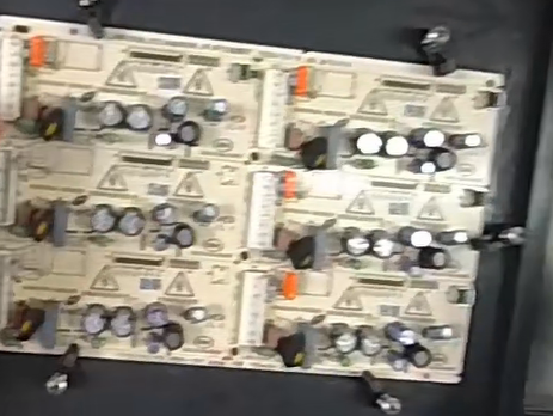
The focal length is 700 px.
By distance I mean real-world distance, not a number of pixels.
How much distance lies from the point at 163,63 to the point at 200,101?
0.021 m

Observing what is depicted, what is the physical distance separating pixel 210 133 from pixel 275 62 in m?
0.040

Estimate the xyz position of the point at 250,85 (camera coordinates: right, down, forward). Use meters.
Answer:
(-0.012, -0.050, 0.294)

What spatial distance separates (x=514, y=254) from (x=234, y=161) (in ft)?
0.421

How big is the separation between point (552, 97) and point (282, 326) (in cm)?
15.0

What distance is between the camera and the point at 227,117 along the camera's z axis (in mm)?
294

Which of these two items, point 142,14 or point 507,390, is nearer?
point 142,14

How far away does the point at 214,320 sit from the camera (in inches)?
11.88

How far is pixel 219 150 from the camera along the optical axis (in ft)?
0.974

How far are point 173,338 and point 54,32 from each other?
0.438ft

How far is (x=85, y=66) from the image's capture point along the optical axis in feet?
0.936

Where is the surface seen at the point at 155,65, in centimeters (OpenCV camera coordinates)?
(-5.0, -5.9, 29.0)

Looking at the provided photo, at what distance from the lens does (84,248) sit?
29.1 cm

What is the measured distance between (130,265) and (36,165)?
0.187 ft

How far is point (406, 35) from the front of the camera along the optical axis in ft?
0.993

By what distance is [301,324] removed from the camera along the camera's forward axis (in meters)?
0.306

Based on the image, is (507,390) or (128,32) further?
(507,390)

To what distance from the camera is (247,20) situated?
294 millimetres

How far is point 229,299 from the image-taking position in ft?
0.991

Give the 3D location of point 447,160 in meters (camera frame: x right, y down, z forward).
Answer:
(0.070, -0.019, 0.297)
